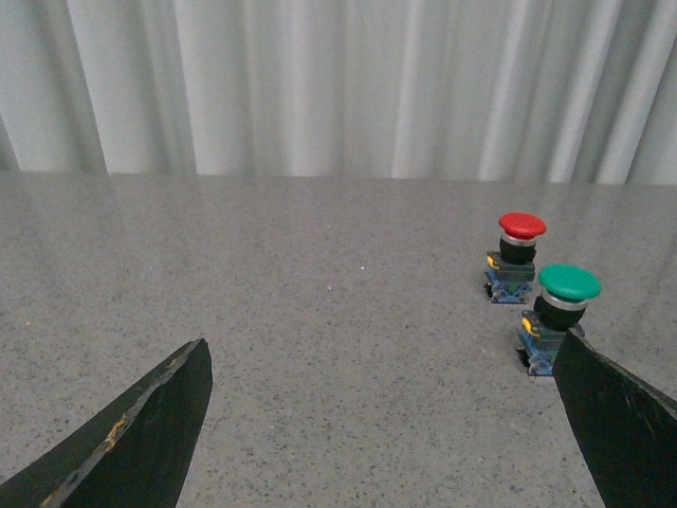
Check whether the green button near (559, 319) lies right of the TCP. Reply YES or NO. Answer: YES
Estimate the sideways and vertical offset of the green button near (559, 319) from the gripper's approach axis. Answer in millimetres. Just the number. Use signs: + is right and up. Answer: (138, -104)
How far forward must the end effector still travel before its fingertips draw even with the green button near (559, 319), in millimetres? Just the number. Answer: 144
